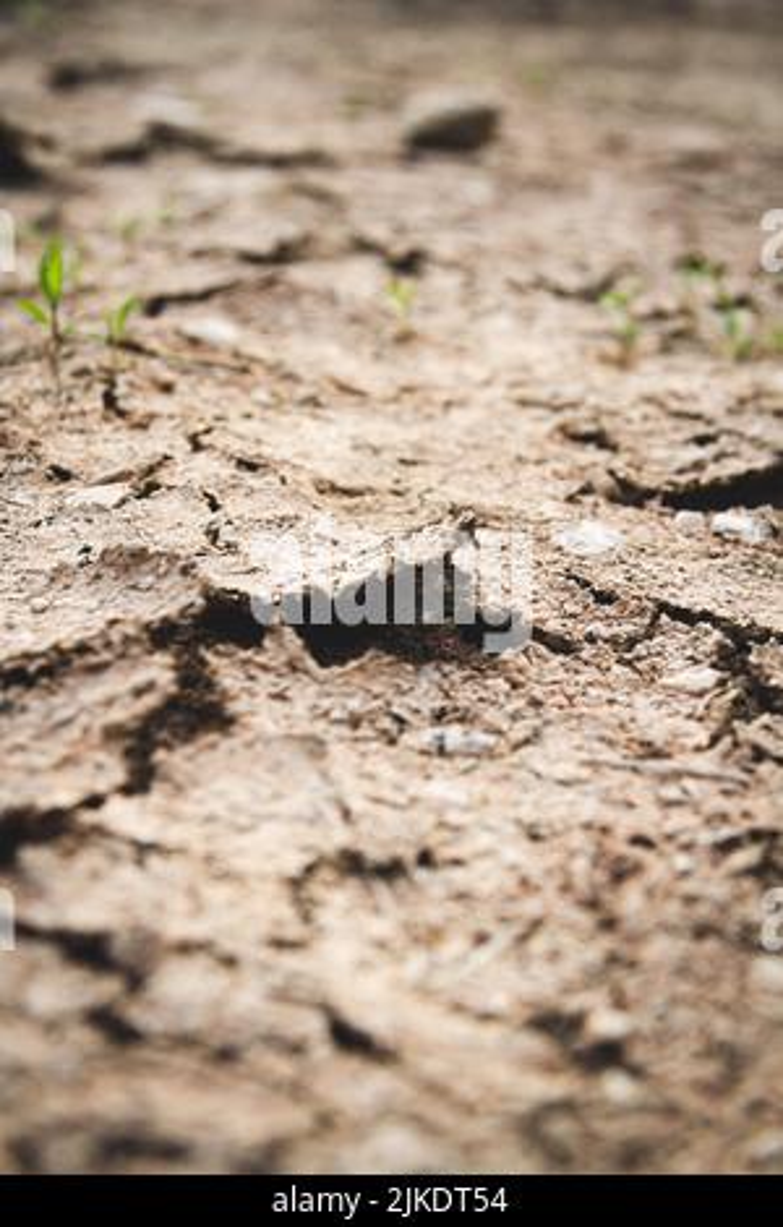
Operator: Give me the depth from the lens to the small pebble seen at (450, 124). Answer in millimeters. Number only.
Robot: 595
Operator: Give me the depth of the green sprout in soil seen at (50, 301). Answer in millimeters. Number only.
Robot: 434
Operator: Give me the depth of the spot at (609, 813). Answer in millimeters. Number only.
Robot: 341
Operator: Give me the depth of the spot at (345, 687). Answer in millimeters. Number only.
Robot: 358
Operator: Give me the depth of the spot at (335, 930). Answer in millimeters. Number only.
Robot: 321
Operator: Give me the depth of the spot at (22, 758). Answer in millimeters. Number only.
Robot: 337
